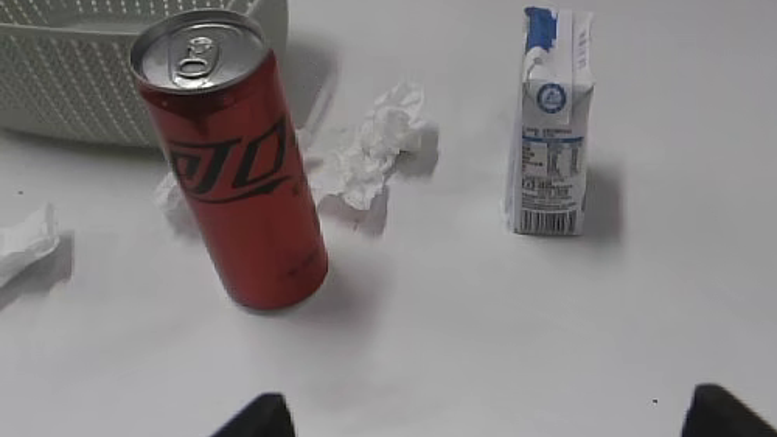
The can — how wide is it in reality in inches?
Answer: Close to 2.0 inches.
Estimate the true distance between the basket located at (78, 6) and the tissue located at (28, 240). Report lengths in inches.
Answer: Looks like 9.3 inches.
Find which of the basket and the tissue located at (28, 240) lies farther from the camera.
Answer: Probably the basket.
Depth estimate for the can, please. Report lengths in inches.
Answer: It's about 11.6 inches away.
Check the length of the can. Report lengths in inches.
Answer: About 5.6 inches, I think.
